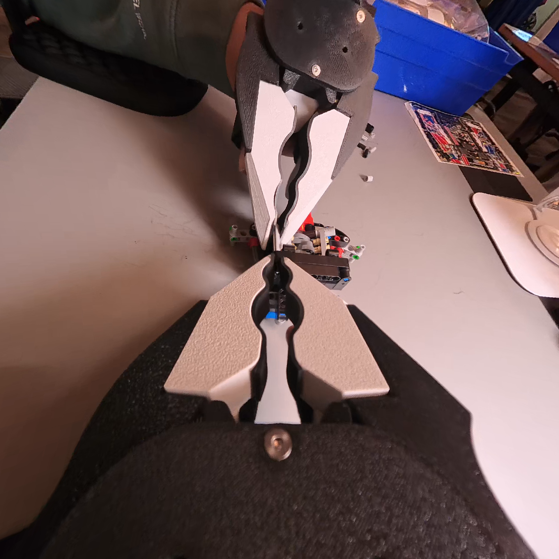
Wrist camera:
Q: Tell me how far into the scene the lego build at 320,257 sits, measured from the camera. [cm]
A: 16.4 cm
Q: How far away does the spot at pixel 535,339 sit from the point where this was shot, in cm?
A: 24.9 cm
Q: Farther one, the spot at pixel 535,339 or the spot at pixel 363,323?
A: the spot at pixel 535,339
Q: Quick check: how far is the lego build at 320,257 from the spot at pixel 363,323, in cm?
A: 8.5 cm
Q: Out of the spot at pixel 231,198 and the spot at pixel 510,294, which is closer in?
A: the spot at pixel 231,198
